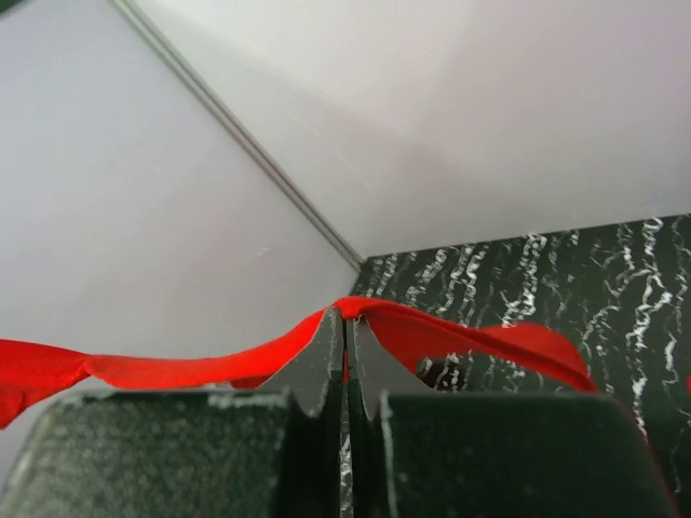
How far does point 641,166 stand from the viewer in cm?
71.3

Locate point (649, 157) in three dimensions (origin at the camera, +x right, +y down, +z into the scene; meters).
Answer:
(0.497, -0.177, 0.693)

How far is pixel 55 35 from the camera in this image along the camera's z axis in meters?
0.800

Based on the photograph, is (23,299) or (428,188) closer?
(23,299)

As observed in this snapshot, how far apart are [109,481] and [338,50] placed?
0.838 m

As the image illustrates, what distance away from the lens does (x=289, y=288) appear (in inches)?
44.19

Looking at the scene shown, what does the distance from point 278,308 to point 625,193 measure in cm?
80.1

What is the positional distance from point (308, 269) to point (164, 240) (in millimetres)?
394

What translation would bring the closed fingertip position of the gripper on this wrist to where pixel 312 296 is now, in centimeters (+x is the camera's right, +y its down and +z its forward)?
(-10.1, 7.1, 102.3)

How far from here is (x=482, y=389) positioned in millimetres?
762

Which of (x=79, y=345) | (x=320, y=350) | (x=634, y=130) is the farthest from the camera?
(x=79, y=345)

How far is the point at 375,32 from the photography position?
2.332ft

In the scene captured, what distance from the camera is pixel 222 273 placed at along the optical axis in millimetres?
995

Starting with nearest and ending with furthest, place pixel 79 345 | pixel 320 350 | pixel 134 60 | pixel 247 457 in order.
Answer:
1. pixel 247 457
2. pixel 320 350
3. pixel 79 345
4. pixel 134 60

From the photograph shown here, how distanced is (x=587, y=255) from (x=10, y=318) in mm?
1052

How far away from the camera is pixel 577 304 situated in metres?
0.757

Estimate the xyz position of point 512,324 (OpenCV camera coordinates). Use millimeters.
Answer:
(313, 117, 813)

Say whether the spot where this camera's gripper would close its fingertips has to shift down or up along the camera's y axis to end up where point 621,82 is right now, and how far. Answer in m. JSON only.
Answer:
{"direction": "up", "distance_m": 0.288}

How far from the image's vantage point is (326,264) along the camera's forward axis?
1218mm

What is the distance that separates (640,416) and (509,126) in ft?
1.649

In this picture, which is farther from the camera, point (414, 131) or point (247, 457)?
point (414, 131)

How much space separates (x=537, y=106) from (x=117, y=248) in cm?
82.6

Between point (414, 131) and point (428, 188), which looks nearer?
point (414, 131)

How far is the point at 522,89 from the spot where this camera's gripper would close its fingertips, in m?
0.681

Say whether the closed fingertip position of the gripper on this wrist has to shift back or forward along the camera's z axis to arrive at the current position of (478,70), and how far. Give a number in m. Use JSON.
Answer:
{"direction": "forward", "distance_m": 0.544}

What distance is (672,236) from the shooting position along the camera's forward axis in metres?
0.731

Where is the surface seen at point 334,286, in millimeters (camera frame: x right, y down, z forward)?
(-45, 66, 1230)
